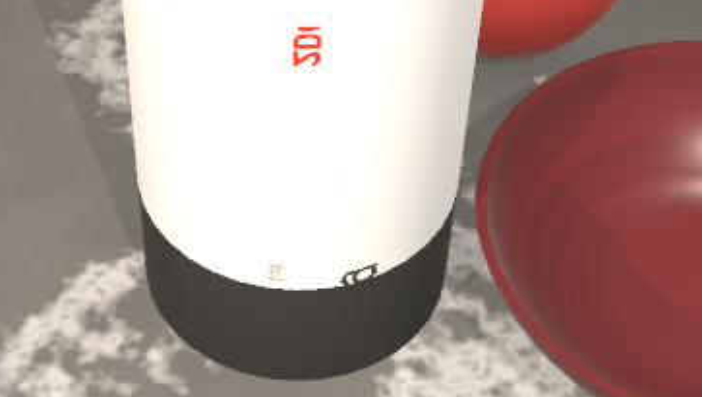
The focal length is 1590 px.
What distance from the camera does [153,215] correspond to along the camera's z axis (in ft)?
1.371

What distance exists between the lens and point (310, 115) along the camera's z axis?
1.185 ft

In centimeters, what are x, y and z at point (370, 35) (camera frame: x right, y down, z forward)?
(0.4, -3.5, 34.7)

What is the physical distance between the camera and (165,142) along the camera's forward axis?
1.271ft

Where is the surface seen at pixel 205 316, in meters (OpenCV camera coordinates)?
(-0.039, 0.032, 0.427)

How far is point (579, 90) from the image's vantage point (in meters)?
0.471

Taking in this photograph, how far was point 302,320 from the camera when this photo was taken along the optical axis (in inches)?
16.43

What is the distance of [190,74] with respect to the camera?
1.187 feet

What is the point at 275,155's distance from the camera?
14.61 inches

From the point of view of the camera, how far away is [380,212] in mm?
393

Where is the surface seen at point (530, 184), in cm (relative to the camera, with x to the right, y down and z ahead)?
(5.1, -0.4, 46.2)

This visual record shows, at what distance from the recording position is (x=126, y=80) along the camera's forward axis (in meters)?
0.514
